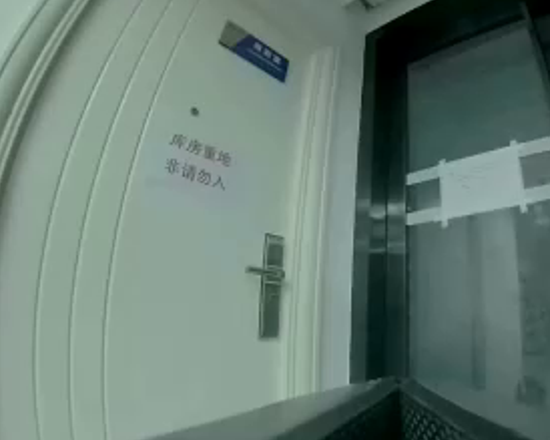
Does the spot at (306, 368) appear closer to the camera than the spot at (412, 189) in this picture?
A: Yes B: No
A
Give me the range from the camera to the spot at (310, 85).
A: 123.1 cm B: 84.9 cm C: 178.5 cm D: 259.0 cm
A
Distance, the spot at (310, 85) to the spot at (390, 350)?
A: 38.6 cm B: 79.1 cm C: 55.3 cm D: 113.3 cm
D
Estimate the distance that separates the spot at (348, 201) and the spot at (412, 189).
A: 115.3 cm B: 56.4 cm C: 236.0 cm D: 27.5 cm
D
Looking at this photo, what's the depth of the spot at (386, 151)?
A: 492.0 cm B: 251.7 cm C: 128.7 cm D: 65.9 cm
C
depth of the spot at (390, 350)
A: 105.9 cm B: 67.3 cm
A
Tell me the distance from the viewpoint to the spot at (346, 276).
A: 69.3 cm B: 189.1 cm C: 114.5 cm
C
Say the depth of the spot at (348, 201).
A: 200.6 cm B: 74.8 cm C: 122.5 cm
C
